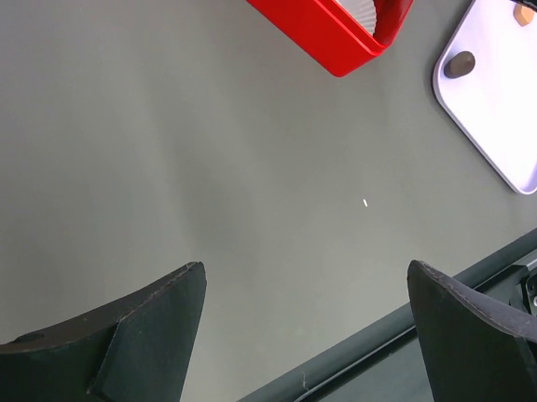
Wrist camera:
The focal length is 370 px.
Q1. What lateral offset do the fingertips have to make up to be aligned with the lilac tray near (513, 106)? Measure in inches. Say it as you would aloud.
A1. right by ten inches

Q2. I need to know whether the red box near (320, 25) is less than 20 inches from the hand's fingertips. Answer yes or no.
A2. yes

